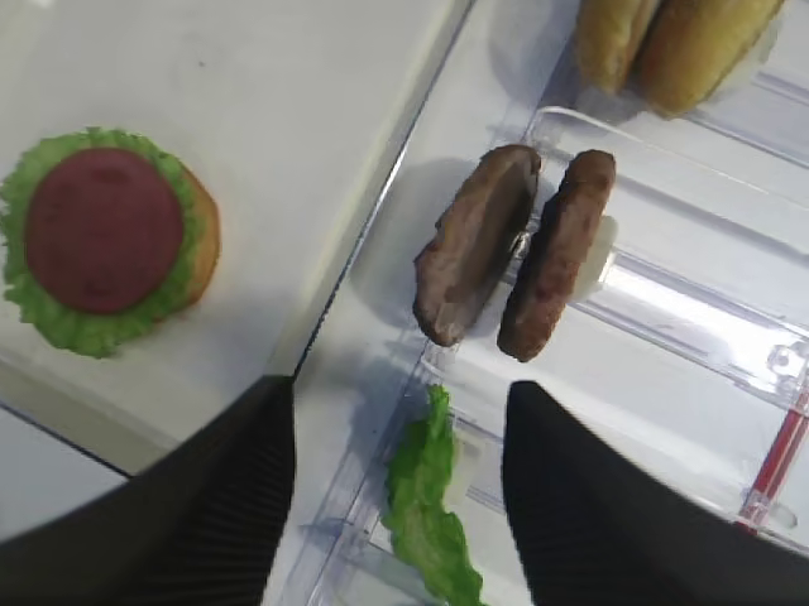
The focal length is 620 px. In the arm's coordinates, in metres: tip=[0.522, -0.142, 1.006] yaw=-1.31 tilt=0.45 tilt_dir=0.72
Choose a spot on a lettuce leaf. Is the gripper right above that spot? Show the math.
Lettuce leaf: at (68, 328)
Spot straight below the gripper: (481, 342)
Error right in the image ≈ -0.206 m
Error up in the image ≈ 0.005 m
Image right, in the arm's axes = (cos(yaw), sin(yaw)) = (cos(-1.31), sin(-1.31)) = (0.258, -0.966)
Image up, in the arm's axes = (-sin(yaw), cos(yaw)) = (0.966, 0.258)
Move = error right · image right + error up · image up = -0.206 · (0.258, -0.966) + 0.005 · (0.966, 0.258) = (-0.048, 0.200) m
New position = tip + move = (0.522, -0.142) + (-0.048, 0.200) = (0.474, 0.058) m
Distance to move = √((-0.048)² + 0.200²) = 0.206 m
Lined up (within 0.02 m)? 0.206 ≥ 0.02, so no
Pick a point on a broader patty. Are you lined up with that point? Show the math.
Broader patty: at (105, 213)
Spot straight below the gripper: (481, 342)
Error right in the image ≈ -0.182 m
Error up in the image ≈ 0.062 m
Image right, in the arm's axes = (cos(yaw), sin(yaw)) = (cos(-1.31), sin(-1.31)) = (0.258, -0.966)
Image up, in the arm's axes = (-sin(yaw), cos(yaw)) = (0.966, 0.258)
Move = error right · image right + error up · image up = -0.182 · (0.258, -0.966) + 0.062 · (0.966, 0.258) = (0.013, 0.192) m
New position = tip + move = (0.522, -0.142) + (0.013, 0.192) = (0.535, 0.050) m
Distance to move = √(0.013² + 0.192²) = 0.192 m
Lined up (within 0.02 m)? 0.192 ≥ 0.02, so no
